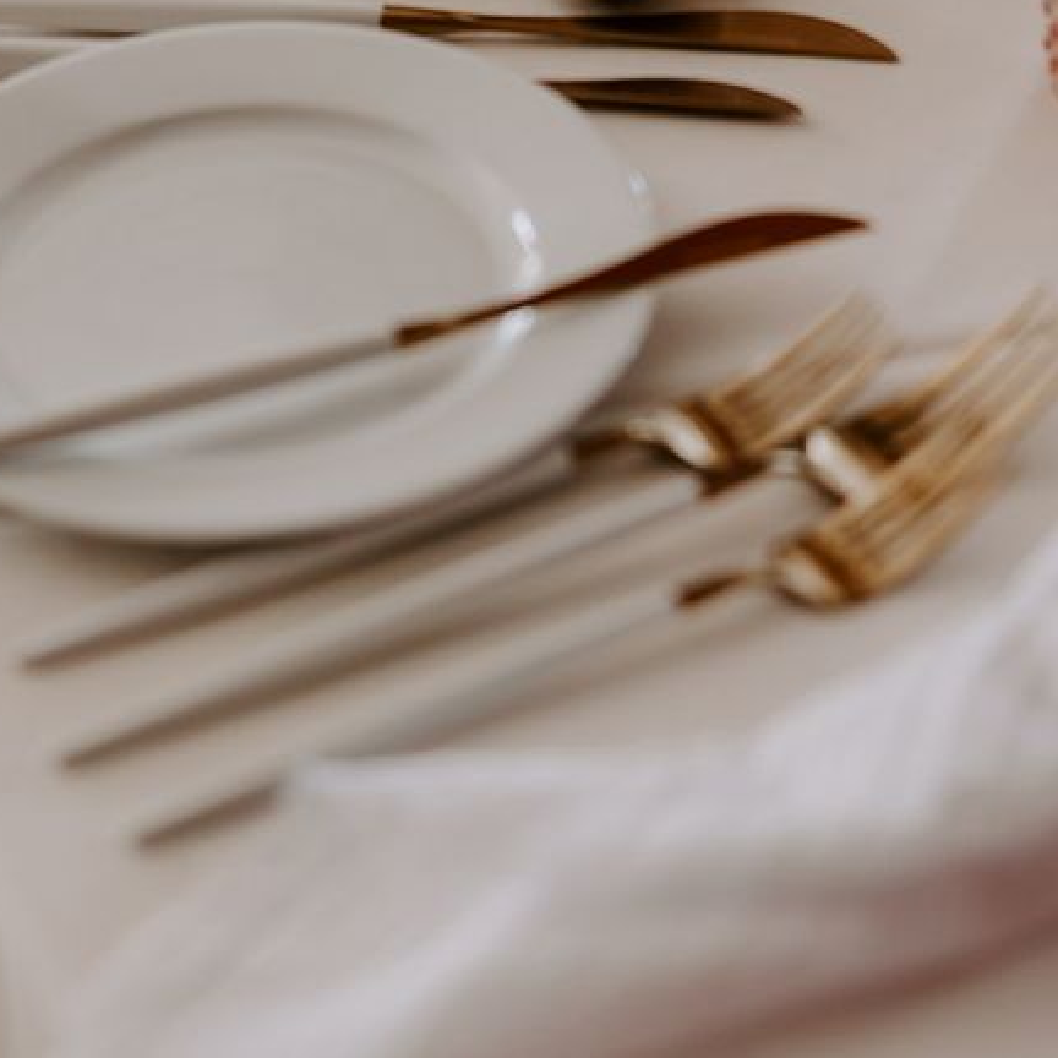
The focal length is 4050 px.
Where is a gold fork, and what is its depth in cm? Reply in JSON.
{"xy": [569, 540], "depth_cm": 75.0}
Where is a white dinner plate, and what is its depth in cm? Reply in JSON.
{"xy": [236, 273], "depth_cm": 81.5}
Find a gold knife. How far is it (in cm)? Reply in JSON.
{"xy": [407, 20], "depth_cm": 89.5}
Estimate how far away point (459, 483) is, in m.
0.76
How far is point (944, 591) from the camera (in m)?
0.75
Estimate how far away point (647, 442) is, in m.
0.78
